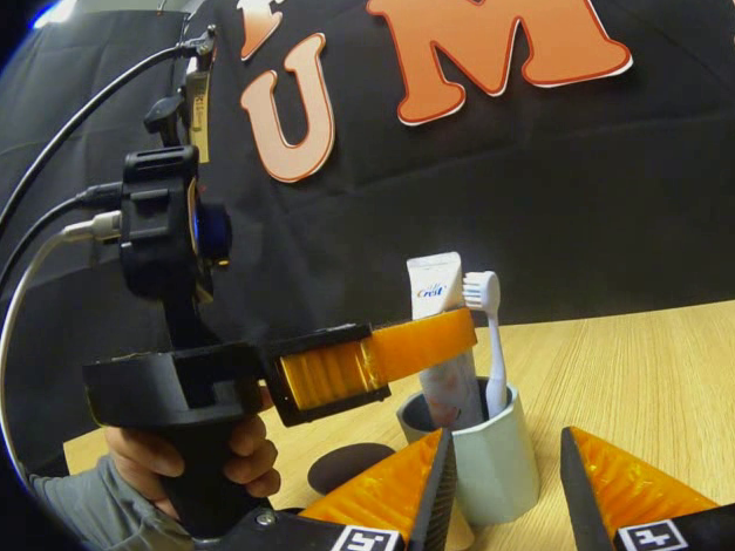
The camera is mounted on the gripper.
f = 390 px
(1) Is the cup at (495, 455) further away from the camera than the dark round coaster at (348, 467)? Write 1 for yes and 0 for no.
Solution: 0
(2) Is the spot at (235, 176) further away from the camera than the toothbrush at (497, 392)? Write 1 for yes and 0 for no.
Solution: 1
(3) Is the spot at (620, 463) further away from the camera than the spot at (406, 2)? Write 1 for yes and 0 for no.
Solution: 0
